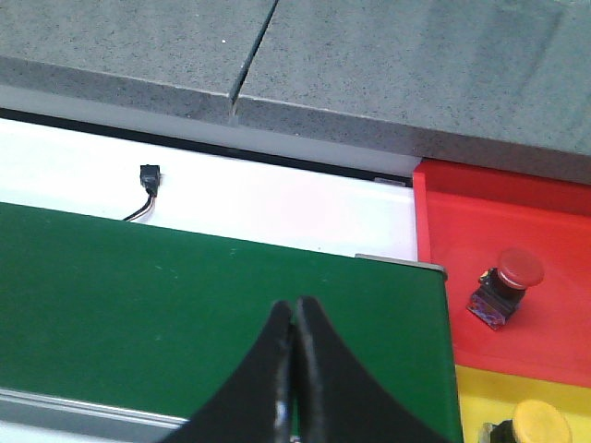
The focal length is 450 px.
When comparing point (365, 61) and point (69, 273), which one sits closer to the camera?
point (69, 273)

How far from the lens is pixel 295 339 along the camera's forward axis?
0.09 m

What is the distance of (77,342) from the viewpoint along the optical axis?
315 mm

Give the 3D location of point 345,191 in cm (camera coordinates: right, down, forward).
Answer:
(6.3, -2.3, 53.7)

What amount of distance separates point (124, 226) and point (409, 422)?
35.7 centimetres

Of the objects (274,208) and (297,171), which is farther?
(297,171)

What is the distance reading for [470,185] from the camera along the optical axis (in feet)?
1.74

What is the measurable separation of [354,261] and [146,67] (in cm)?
31.6

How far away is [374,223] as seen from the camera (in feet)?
1.66

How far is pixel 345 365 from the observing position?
81mm

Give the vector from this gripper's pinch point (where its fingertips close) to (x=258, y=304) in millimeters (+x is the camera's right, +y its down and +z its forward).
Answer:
(-29, 39, 232)

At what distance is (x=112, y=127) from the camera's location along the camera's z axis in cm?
57.1

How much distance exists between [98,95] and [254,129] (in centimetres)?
17.7

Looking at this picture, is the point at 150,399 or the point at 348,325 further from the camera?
the point at 348,325

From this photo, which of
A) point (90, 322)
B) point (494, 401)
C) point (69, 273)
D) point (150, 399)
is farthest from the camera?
point (494, 401)

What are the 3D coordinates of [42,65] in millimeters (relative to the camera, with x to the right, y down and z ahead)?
(-269, -156, 493)

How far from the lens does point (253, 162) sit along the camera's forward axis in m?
0.56

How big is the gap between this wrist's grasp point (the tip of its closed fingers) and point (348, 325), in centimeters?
23.7

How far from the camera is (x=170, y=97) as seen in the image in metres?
0.50

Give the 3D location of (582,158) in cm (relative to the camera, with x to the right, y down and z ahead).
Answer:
(29.9, -5.4, 47.3)

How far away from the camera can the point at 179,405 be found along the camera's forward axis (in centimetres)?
29.4

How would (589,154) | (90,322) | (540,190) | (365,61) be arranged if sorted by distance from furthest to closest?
(365,61), (540,190), (589,154), (90,322)

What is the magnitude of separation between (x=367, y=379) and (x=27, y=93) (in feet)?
1.90

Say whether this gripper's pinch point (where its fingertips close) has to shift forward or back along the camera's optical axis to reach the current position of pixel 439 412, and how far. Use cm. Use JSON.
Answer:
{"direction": "forward", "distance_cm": 19.0}

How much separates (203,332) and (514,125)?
39.0cm

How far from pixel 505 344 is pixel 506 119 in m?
0.24

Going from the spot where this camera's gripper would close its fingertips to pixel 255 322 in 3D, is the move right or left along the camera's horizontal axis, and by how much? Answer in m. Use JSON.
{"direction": "left", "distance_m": 0.031}
